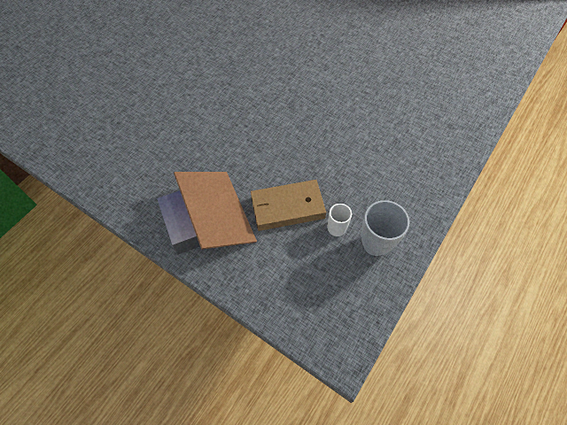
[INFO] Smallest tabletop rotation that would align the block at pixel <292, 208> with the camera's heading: 78 deg
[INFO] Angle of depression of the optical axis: 62 deg
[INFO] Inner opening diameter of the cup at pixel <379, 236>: 0.061 m
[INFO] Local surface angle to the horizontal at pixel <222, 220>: 30 deg
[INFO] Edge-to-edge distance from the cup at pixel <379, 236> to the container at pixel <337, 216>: 0.020 m
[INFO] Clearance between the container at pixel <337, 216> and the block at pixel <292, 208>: 0.009 m
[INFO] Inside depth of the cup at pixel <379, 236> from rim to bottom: 0.087 m
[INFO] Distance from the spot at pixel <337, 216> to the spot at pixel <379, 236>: 0.118 m
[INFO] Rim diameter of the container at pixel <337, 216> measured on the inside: 0.032 m
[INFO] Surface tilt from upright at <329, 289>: 90 deg
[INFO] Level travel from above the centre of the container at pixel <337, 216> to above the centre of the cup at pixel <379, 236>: 0.070 m
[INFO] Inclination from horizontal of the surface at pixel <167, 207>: 0 deg
